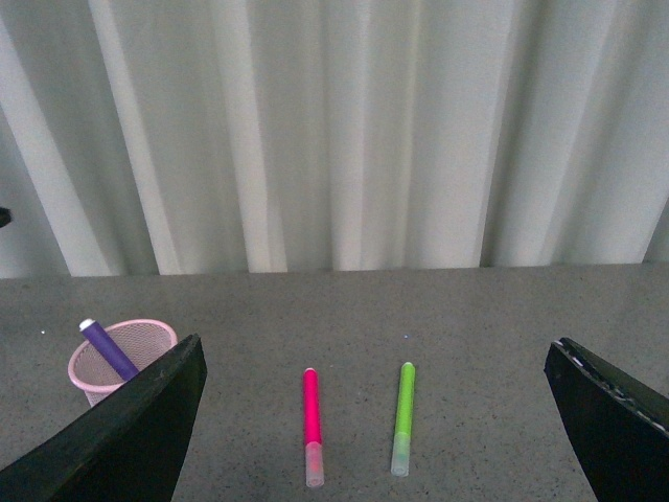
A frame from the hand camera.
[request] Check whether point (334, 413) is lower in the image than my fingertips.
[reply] Yep
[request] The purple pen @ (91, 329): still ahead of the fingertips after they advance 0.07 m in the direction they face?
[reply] Yep
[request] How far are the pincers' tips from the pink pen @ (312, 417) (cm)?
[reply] 34 cm
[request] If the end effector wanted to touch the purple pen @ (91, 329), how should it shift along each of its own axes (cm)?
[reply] Left 19 cm, down 13 cm, forward 17 cm
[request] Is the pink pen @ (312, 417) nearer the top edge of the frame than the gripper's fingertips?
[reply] Nope
